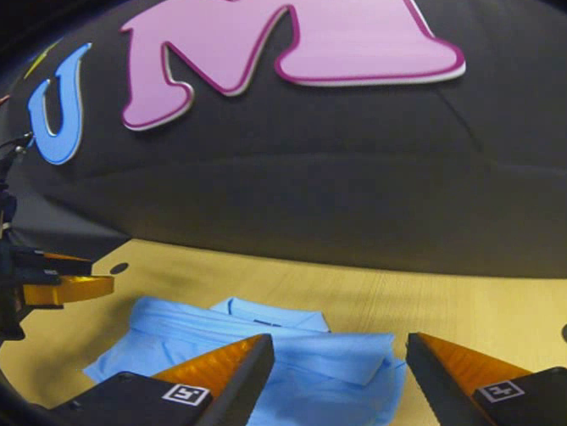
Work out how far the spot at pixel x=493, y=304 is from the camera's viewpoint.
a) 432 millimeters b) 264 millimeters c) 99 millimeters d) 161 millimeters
b) 264 millimeters
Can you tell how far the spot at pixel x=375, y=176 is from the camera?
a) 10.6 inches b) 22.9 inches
a) 10.6 inches
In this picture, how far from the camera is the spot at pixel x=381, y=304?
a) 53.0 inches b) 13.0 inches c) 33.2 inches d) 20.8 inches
b) 13.0 inches
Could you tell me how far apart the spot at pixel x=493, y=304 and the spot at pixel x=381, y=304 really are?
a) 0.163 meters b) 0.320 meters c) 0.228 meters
a) 0.163 meters
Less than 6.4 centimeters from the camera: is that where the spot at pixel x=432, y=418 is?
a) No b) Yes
a) No
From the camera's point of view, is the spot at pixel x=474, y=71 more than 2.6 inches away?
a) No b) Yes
b) Yes
